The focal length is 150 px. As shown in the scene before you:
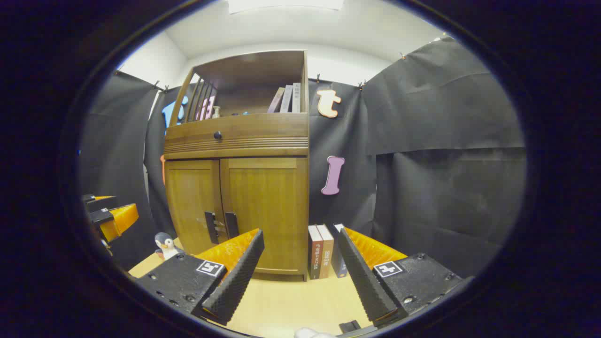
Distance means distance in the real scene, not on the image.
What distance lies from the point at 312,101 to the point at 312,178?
0.653m

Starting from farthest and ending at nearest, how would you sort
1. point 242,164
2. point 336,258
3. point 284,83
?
point 284,83
point 336,258
point 242,164

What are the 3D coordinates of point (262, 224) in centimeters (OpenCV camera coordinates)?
(-12.7, 19.0, 45.0)

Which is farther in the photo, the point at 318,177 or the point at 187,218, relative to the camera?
the point at 318,177

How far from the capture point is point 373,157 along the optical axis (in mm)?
1065

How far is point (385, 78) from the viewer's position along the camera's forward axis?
74.0 cm

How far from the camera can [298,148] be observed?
439mm

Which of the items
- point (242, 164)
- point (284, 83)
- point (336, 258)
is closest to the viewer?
point (242, 164)

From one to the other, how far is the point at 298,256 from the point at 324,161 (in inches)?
28.81

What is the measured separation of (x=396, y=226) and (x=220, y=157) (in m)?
0.998

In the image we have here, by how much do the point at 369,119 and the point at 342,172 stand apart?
0.532 m

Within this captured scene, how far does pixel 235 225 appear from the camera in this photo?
1.398ft

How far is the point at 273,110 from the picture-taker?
65.0cm

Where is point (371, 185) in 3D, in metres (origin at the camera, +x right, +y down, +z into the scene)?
(0.537, 0.114, 1.071)

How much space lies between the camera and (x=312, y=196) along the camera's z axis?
1041 millimetres

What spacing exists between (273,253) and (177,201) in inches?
17.12

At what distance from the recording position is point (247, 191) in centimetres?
44.0

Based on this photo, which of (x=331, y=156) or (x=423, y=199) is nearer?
(x=423, y=199)

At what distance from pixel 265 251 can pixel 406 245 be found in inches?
30.24

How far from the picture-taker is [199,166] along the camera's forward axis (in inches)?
16.73

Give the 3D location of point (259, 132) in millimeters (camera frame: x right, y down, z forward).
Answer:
(-131, -142, 434)

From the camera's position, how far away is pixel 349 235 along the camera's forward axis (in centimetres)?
12.6

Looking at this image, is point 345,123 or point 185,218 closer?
point 185,218
